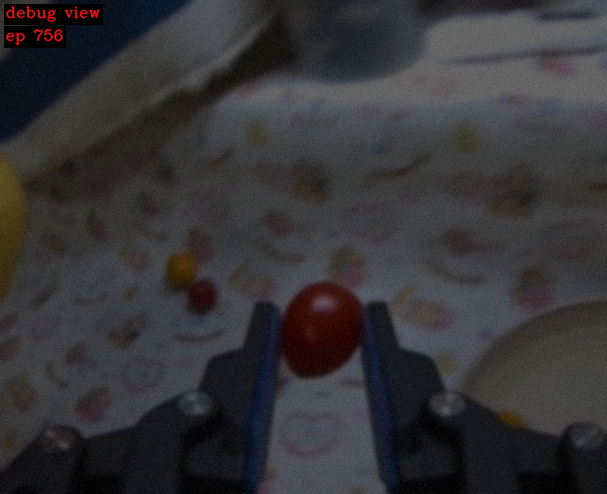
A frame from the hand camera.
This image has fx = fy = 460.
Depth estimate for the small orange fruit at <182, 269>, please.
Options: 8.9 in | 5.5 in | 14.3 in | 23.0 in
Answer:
14.3 in
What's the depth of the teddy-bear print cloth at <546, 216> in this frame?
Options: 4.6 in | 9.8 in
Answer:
9.8 in
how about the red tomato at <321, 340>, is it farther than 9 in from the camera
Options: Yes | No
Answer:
No
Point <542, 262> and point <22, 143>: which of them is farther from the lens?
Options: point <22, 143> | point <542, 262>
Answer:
point <22, 143>
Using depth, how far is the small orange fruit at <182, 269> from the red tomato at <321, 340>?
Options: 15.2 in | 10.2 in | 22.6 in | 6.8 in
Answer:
10.2 in
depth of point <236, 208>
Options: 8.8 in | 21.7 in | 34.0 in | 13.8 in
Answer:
13.8 in
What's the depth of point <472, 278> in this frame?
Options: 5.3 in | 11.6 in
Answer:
11.6 in
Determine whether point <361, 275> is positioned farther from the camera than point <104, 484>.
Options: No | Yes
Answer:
Yes
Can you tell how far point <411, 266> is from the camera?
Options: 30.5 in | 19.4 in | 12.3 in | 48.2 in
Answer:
12.3 in
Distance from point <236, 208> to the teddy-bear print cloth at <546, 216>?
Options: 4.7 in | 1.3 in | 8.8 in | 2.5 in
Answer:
8.8 in
